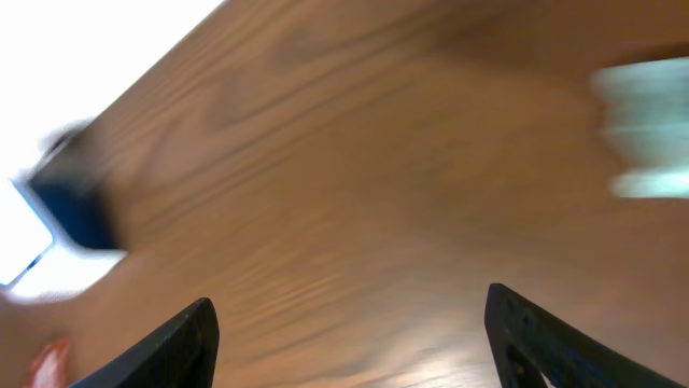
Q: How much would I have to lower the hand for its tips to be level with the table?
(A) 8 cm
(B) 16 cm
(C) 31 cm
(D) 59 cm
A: B
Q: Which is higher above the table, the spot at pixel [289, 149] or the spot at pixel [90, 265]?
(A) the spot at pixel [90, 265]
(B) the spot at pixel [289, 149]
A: A
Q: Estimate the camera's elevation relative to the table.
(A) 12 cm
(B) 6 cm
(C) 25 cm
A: C
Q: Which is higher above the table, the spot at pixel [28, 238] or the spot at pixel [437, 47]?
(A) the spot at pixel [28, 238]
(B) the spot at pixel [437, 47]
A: A
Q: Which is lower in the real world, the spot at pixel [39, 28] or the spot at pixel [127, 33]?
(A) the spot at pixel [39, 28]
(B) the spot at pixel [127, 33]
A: B
